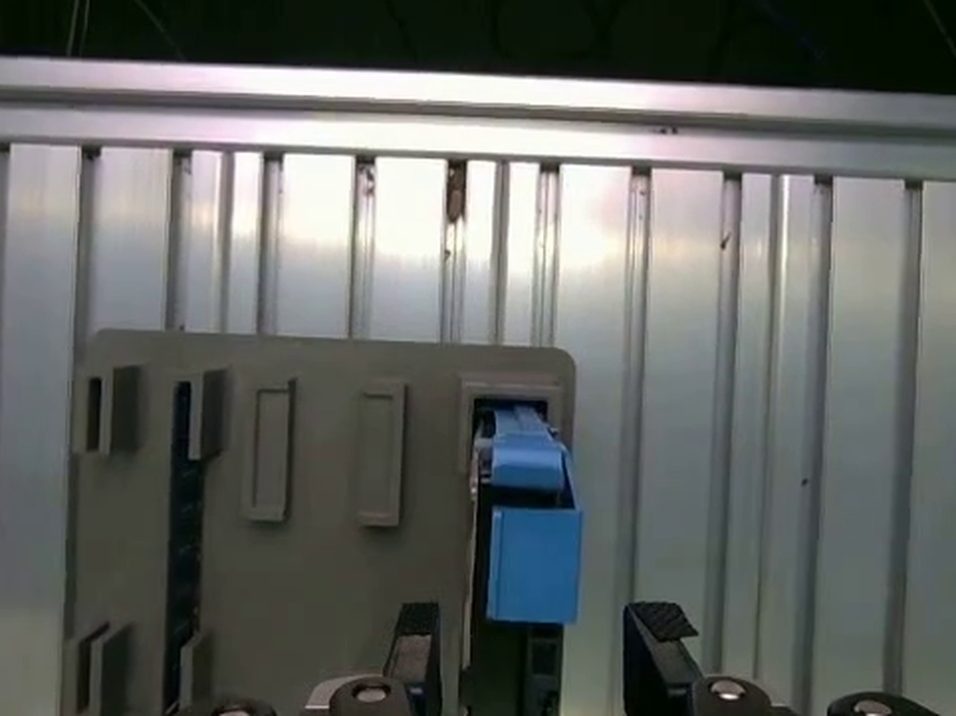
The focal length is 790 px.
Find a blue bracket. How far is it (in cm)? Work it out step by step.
Location: (536, 530)
Edges: (492, 513), (581, 515)
Size in the image = √((581 - 492)² + (515 - 513)²) = 89 px
True size ≈ 2.1 cm
Distance from the camera = focal length · true size / size in the image = 790 · 2.1 / 89 = 18.6 cm
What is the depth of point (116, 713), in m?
0.320
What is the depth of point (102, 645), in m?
0.311
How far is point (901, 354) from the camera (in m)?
0.343
